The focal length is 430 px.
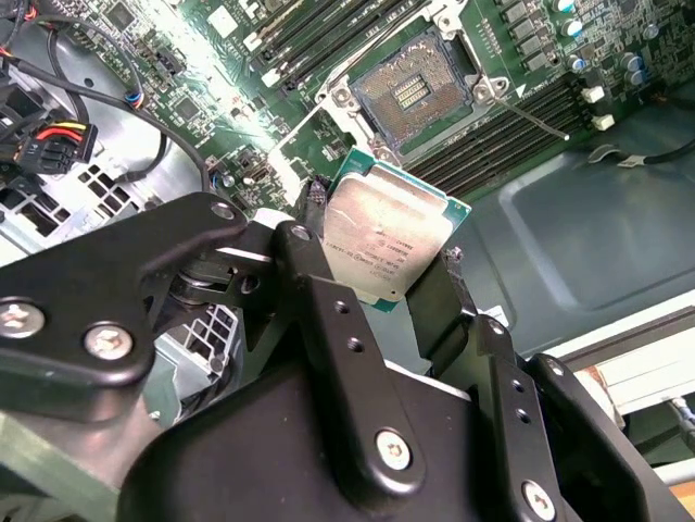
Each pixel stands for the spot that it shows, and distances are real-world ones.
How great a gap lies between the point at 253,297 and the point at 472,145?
0.716 feet

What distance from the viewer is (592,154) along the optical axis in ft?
0.876

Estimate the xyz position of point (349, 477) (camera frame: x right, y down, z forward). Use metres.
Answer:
(0.000, 0.031, 0.060)

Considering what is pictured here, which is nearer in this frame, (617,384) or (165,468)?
(165,468)

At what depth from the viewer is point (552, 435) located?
10.5 cm

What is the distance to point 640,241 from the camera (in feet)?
0.678

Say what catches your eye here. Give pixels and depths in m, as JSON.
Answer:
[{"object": "motherboard", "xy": [186, 64], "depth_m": 0.256}, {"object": "cpu", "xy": [388, 234], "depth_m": 0.147}]

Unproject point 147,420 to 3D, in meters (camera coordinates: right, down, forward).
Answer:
(-0.030, 0.024, 0.064)

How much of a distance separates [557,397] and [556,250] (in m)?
0.148

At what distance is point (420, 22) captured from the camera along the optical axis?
24.0cm

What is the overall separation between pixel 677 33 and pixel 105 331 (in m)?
0.319

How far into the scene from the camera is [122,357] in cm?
6.1

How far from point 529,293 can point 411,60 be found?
0.148 meters

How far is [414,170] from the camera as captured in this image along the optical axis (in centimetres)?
29.2

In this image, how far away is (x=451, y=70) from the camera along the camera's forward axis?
25.3 centimetres

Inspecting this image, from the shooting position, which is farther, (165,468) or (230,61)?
(230,61)

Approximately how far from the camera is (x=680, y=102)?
0.797ft
